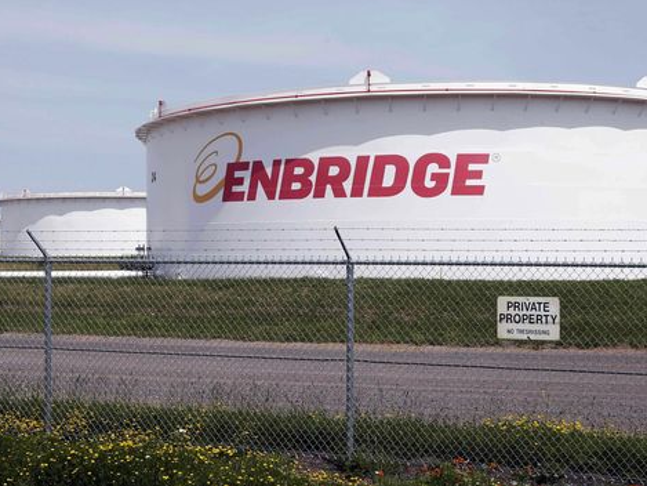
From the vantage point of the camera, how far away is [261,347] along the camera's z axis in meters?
17.2

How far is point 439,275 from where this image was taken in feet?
79.7

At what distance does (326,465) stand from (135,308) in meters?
13.9

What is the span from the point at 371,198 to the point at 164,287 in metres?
6.13

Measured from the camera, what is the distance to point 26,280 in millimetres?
24005

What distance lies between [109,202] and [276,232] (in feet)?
99.2

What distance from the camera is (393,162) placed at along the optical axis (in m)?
25.9

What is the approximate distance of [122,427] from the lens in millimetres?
9466

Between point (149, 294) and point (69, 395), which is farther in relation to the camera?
point (149, 294)

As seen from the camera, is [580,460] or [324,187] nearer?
[580,460]

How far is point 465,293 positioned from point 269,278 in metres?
5.08

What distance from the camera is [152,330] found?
1952 centimetres

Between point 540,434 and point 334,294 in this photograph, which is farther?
point 334,294

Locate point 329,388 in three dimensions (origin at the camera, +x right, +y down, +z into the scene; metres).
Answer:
(0.07, 1.95, 12.71)

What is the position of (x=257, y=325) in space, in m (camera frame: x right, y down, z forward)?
(-1.36, 1.68, 19.40)

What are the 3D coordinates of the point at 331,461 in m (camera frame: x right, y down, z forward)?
(0.07, 1.94, 8.41)

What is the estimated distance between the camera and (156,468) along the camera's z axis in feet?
24.3

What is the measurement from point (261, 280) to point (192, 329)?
17.9 feet

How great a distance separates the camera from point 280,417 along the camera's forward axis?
9243 millimetres

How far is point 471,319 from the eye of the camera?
19938 mm

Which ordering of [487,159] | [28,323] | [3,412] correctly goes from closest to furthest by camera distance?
[3,412] → [28,323] → [487,159]

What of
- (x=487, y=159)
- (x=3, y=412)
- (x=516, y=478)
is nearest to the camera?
(x=516, y=478)

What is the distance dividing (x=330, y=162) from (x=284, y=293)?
5.11 metres
